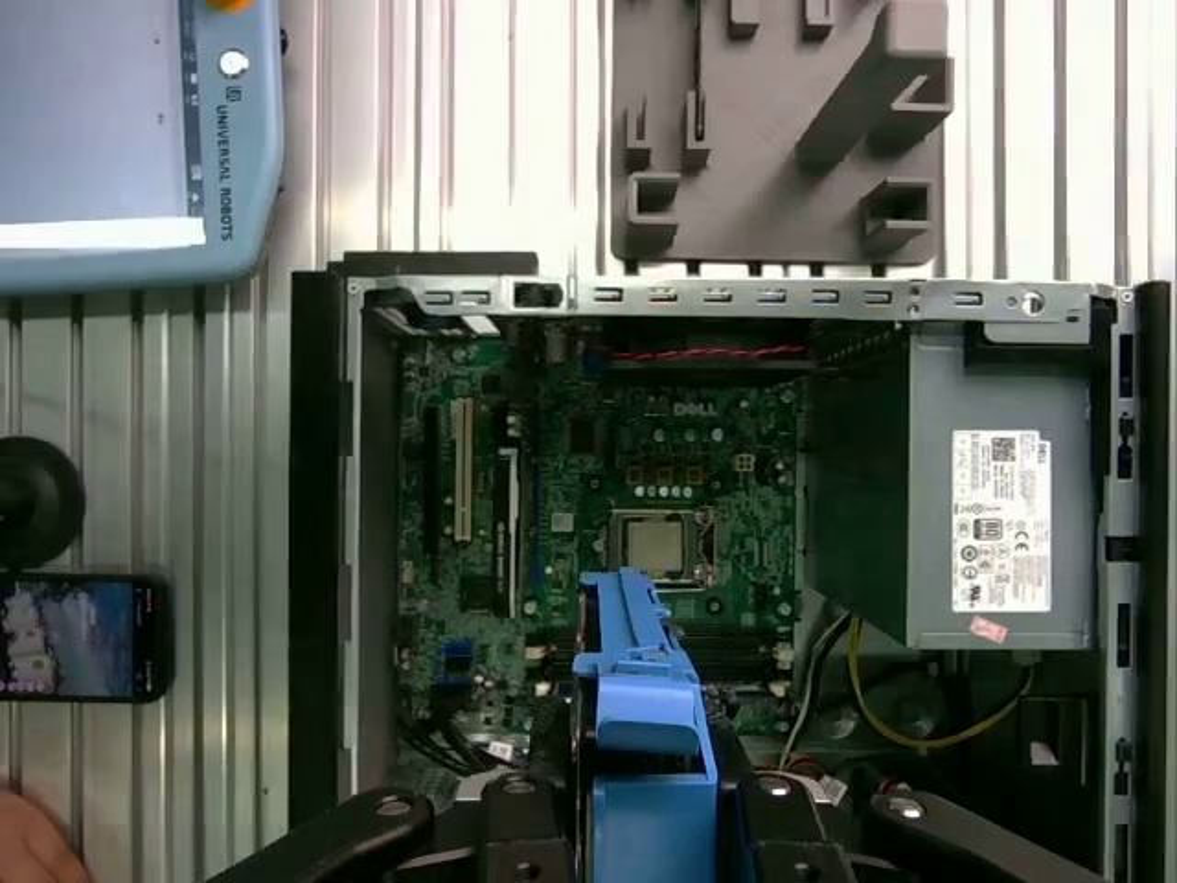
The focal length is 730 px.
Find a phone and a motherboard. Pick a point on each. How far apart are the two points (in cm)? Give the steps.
Phone: at (83, 635), depth ≈ 45.0 cm
Motherboard: at (554, 470), depth ≈ 44.7 cm
Difference in the image plane ≈ 31.2 cm
Depth difference = 45.0 − 44.7 = 0.3 cm
Total distance = √(difference in the image plane² + depth difference²) = √(31.2² + 0.3²) = 31.2 cm
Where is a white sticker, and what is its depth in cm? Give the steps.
Pixel: (999, 468)
Edges: (1001, 431), (1001, 611)
Size in the image = 611 − 431 = 180 px
True size ≈ 7.7 cm
Depth = focal length × true size ÷ size in the image = 730 × 7.7 ÷ 180 = 31.2 cm
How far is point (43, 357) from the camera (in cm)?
46.4
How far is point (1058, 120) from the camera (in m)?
0.467
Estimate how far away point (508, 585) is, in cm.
37.6
